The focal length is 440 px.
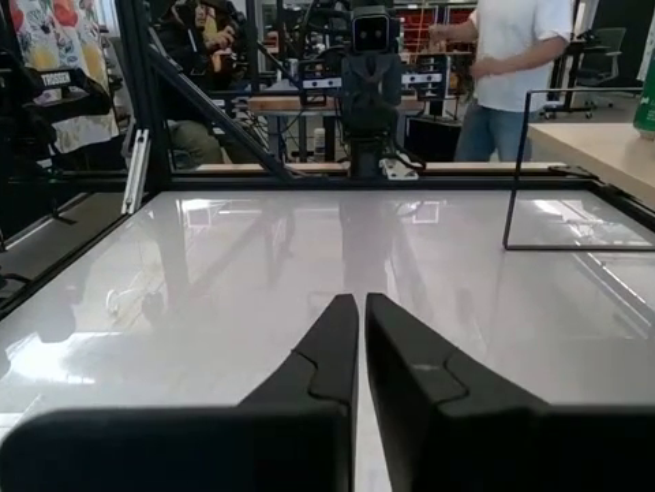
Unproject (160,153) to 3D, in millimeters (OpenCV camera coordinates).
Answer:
(-284, -156, 743)

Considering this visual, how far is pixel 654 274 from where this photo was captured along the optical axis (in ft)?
1.554

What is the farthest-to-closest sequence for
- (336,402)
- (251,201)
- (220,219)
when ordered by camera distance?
(251,201), (220,219), (336,402)

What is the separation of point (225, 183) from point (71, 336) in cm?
43.2

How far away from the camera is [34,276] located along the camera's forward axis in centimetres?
48.5

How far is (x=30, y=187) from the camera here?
2.524 feet

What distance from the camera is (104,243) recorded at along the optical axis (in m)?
0.573

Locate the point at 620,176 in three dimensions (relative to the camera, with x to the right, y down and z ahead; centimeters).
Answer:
(20.7, -4.9, 31.5)

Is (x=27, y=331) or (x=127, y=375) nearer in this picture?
(x=127, y=375)

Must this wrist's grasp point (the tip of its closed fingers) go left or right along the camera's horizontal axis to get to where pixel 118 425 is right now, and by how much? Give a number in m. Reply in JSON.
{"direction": "left", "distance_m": 0.025}

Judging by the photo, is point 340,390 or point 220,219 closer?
point 340,390

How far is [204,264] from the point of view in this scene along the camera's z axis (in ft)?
1.685

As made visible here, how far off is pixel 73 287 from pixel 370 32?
0.454 meters

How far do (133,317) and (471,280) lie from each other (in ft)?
1.118

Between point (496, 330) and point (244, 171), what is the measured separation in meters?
0.559

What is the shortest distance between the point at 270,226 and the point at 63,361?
321 millimetres

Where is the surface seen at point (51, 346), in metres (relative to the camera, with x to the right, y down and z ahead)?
(-0.238, 0.086, 0.373)

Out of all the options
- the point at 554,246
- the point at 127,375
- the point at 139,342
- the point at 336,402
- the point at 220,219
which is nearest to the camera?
the point at 336,402

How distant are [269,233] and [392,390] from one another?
526 millimetres

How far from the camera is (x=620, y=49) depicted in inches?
189.63

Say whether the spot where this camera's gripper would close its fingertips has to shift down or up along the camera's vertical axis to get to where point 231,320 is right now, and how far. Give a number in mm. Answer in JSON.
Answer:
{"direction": "down", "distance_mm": 50}

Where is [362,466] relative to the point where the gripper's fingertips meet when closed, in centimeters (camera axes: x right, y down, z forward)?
(1.3, 11.4, 15.6)

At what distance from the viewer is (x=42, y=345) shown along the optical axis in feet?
1.230

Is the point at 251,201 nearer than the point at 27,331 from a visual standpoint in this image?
No

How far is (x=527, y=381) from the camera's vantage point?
0.328 metres

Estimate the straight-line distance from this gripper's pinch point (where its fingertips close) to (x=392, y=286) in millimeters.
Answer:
357

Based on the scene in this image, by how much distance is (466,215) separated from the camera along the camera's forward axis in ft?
2.108
